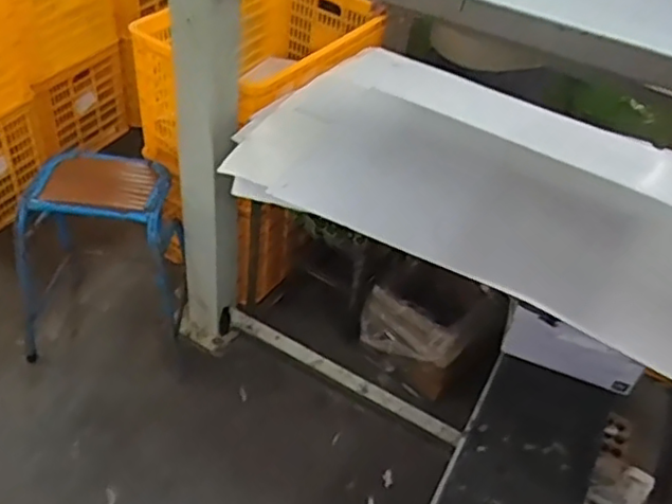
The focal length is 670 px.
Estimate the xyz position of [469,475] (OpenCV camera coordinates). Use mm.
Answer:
(270, 454, 1349)

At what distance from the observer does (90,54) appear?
2194 millimetres

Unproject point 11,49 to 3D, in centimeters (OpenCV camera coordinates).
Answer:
(-92.9, -57.9, 189.9)

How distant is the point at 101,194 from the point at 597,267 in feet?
3.761

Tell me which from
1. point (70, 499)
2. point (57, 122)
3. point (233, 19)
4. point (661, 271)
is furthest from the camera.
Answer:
point (57, 122)

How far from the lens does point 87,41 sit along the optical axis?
2165 mm

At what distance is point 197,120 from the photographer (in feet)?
4.707

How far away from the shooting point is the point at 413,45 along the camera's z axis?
2017 mm

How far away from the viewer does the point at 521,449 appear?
4.386 ft

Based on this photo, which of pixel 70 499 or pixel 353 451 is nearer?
pixel 70 499

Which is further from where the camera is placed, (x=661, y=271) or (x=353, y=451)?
(x=353, y=451)

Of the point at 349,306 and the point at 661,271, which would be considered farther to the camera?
the point at 349,306

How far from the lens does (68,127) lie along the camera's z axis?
2.211 m

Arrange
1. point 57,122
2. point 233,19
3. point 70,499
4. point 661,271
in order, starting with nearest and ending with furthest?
1. point 661,271
2. point 233,19
3. point 70,499
4. point 57,122

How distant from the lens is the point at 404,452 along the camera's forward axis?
163.8 cm

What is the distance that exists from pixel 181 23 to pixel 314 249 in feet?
2.263

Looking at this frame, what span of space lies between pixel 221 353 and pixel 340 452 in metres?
0.413

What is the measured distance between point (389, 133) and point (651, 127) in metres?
0.704

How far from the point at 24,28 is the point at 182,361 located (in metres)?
1.073

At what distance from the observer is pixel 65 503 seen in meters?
1.483

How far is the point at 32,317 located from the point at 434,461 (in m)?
1.072

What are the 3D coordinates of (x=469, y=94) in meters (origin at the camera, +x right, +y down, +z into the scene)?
(0.311, -0.367, 1.555)

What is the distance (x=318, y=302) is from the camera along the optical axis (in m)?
1.812
